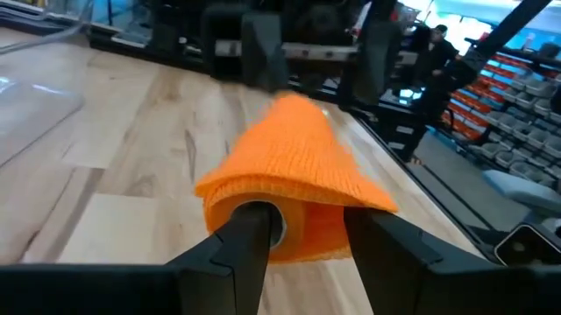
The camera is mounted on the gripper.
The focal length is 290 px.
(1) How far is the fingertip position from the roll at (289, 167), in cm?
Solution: 2.8
